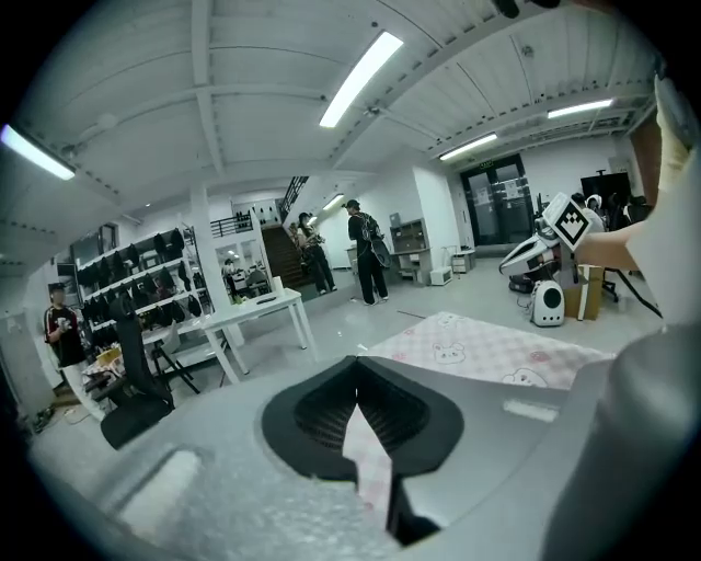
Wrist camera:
Say whether point <447, 214> is located less than 6 m from the camera that shot this. Write 1 for yes and 0 for no. Answer: 1
Does point <459, 344> appear deeper in the image than point <460, 181>? Write 1 for yes and 0 for no. Answer: 0
Is the gap between the camera and point <286, 341> smaller than 3.7 m? Write 1 for yes and 0 for no. Answer: 1
